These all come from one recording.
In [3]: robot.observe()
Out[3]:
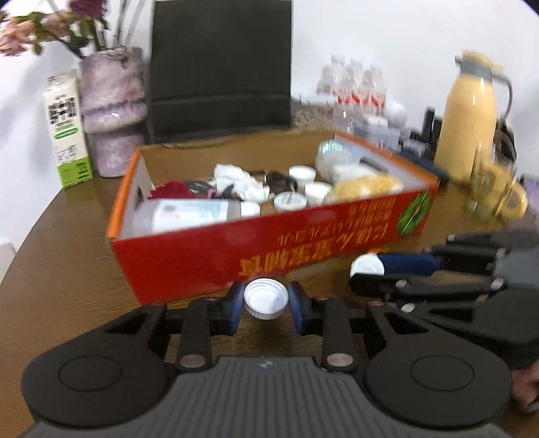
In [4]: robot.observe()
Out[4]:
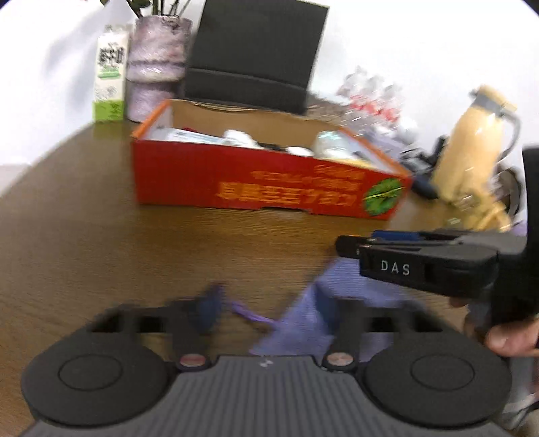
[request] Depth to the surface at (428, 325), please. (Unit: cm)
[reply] 7.3 cm
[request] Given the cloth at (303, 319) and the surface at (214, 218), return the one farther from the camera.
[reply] the surface at (214, 218)
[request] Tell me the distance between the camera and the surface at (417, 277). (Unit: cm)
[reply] 11.3 cm
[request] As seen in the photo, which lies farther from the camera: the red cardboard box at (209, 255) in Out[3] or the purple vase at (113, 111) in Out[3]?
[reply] the purple vase
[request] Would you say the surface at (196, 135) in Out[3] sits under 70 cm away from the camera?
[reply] yes
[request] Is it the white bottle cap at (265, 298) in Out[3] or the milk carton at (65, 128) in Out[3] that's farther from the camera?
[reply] the milk carton
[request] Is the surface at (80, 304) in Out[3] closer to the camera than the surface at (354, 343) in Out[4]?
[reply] no
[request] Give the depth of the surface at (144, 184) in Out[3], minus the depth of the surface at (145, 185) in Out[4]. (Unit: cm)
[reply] 6.9 cm
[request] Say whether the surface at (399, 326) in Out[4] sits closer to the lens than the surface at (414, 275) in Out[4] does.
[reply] yes
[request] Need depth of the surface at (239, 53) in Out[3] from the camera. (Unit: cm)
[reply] 36.0 cm
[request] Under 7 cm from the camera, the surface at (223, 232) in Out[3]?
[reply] no
